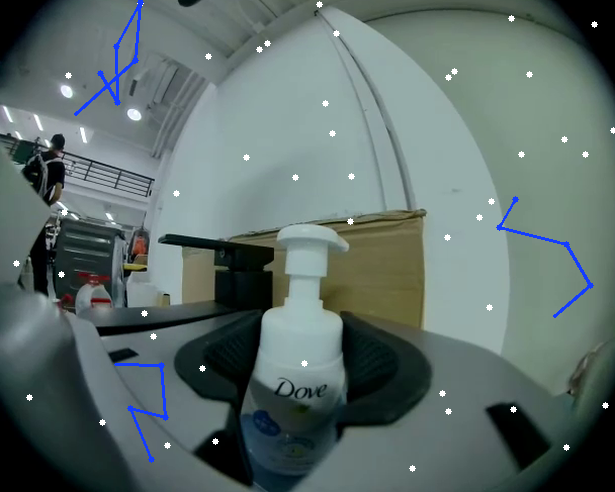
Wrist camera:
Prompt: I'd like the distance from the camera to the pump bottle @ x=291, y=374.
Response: Looking through the camera, the pump bottle @ x=291, y=374 is about 0.064 m away.

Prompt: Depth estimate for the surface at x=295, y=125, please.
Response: Relative to the camera, the surface at x=295, y=125 sits at a depth of 0.268 m.

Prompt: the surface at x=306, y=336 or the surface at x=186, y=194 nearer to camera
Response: Looking at the surface at x=306, y=336 and the surface at x=186, y=194, what sits nearer the lens is the surface at x=306, y=336.

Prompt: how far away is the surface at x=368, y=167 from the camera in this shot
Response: The surface at x=368, y=167 sits 0.178 m from the camera.

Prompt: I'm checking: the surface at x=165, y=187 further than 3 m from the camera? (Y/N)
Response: N

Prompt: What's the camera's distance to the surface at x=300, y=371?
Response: Looking through the camera, the surface at x=300, y=371 is about 0.065 m away.

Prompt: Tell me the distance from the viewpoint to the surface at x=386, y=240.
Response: In this image, the depth of the surface at x=386, y=240 is roughly 0.130 m.

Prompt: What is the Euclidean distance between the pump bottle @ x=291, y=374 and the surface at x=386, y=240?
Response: A string stretched from the pump bottle @ x=291, y=374 to the surface at x=386, y=240 would measure 0.124 m.

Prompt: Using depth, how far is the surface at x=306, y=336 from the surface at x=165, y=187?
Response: Measured in 3D, the distance from the surface at x=306, y=336 to the surface at x=165, y=187 is 2.160 m.

